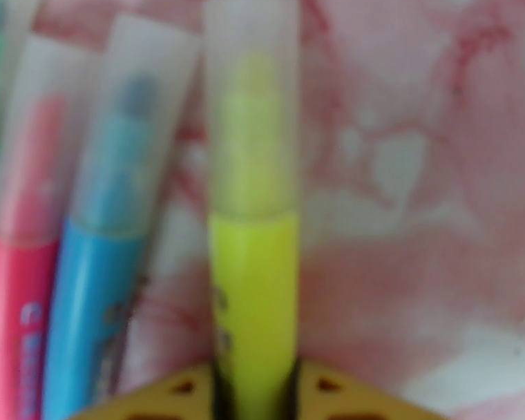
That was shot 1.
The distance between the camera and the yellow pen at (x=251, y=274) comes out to 7.6 centimeters.
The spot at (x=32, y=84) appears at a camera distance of 7.2 centimeters.
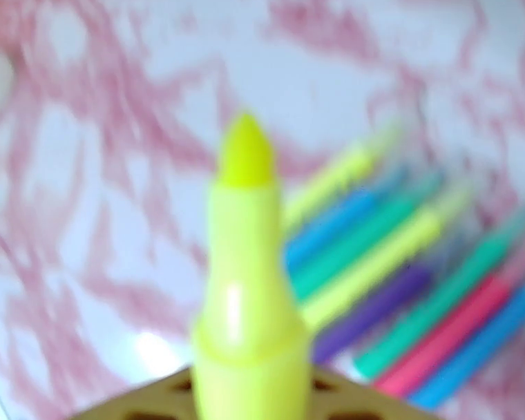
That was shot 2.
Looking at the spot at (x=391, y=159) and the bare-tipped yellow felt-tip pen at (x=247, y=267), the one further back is the spot at (x=391, y=159).
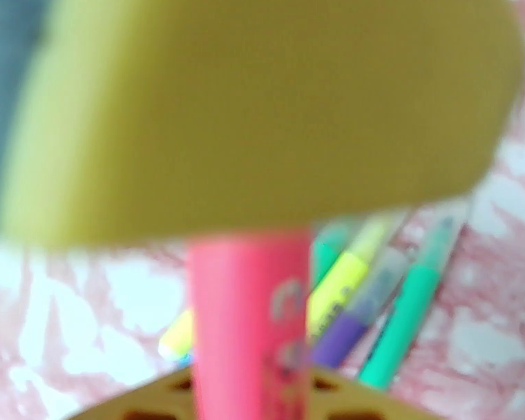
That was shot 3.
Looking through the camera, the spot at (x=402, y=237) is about 21.5 centimeters away.
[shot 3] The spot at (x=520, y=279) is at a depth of 18.6 centimeters.
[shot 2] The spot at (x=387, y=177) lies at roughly 23.1 centimeters from the camera.
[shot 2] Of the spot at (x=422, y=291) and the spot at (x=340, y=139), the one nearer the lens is the spot at (x=422, y=291).
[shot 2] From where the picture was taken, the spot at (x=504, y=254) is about 20.0 centimeters away.
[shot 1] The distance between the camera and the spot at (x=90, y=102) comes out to 7.5 centimeters.
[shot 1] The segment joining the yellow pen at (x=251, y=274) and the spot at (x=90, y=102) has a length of 4.1 centimeters.
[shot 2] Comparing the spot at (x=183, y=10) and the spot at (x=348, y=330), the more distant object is the spot at (x=183, y=10).
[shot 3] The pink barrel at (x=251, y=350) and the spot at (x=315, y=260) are 16.5 centimeters apart.
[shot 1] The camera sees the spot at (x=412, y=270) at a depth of 9.2 centimeters.
